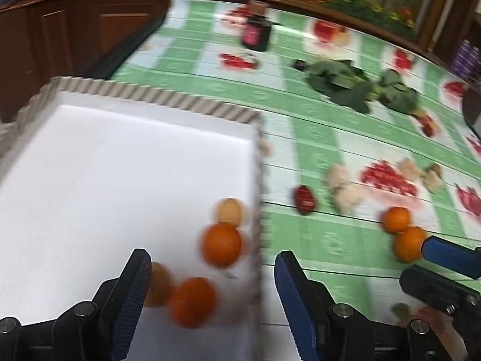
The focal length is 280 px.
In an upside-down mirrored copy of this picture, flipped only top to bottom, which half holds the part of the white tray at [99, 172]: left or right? left
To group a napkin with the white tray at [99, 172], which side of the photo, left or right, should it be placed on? left
